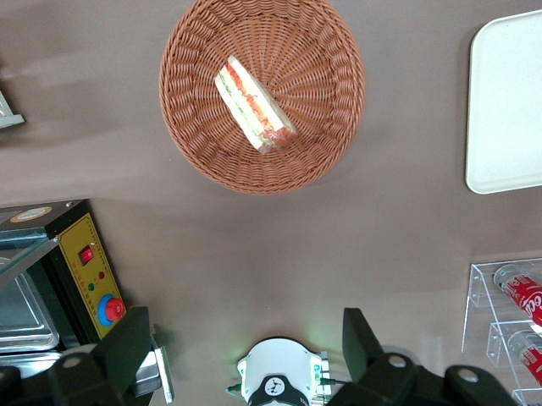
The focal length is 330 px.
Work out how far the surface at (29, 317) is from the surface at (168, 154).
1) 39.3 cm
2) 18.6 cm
1
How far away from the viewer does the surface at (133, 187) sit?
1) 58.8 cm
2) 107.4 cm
1
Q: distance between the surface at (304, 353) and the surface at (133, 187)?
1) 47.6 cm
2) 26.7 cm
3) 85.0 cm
1
